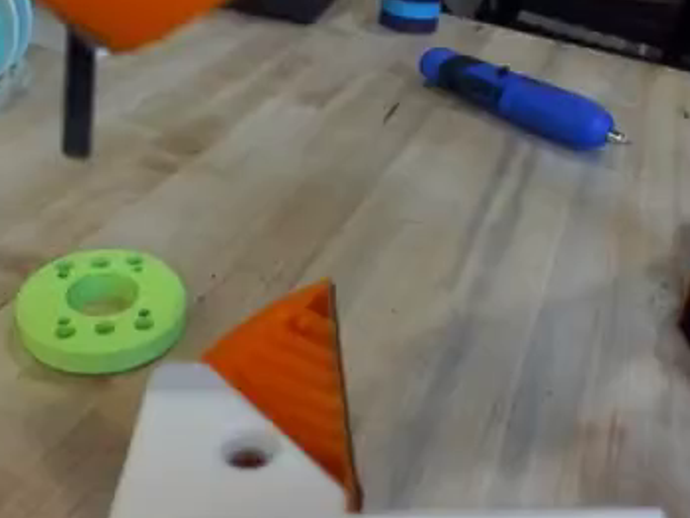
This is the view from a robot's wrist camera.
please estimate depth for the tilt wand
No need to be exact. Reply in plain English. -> The camera can't see the tilt wand from here.
Which one is farther, camera-wise: point x=655, y=40 or point x=588, y=459? Reply in plain English. -> I think point x=655, y=40.
